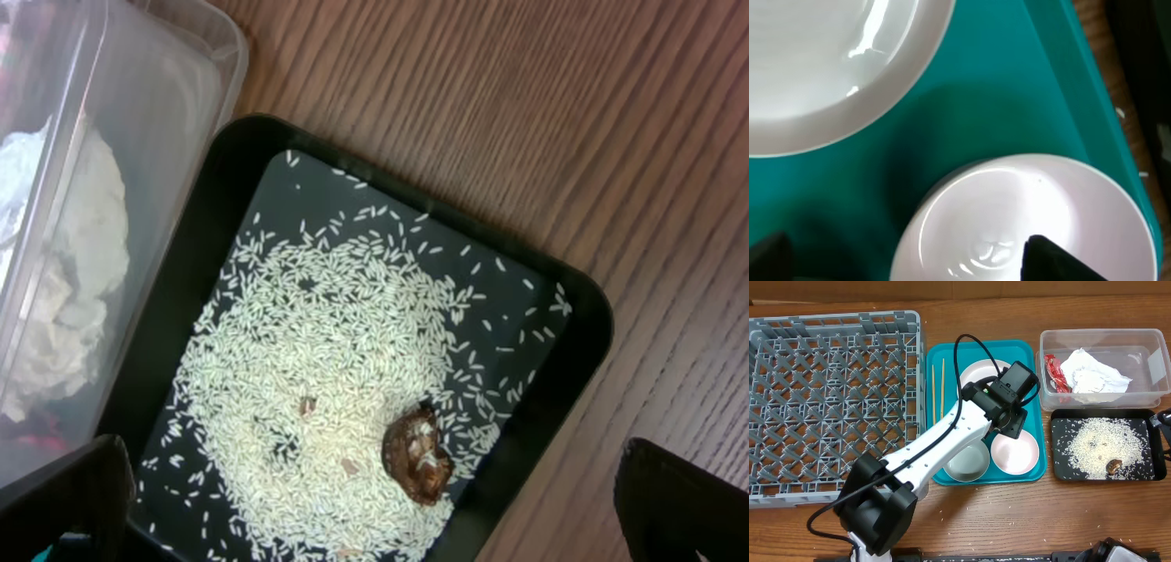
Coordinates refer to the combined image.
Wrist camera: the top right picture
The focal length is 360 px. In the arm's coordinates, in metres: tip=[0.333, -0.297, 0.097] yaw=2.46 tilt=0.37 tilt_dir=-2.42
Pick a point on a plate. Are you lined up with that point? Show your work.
Plate: at (755, 23)
Where the gripper would land: (894, 168)
Error right in the image ≈ -0.073 m
Error up in the image ≈ 0.075 m
Image right, in the arm's axes = (cos(yaw), sin(yaw)) = (cos(2.46), sin(2.46)) = (-0.777, 0.630)
Image up, in the arm's axes = (-sin(yaw), cos(yaw)) = (-0.630, -0.777)
Move = error right × image right + error up × image up = -0.073 × (-0.777, 0.630) + 0.075 × (-0.630, -0.777) = (0.009, -0.104) m
Goal = tip + move = (0.333, -0.297) + (0.009, -0.104) = (0.342, -0.401) m
Length of the move = √(0.009² + (-0.104)²) = 0.104 m
Lined up (within 0.02 m)? 0.104 ≥ 0.02, so no
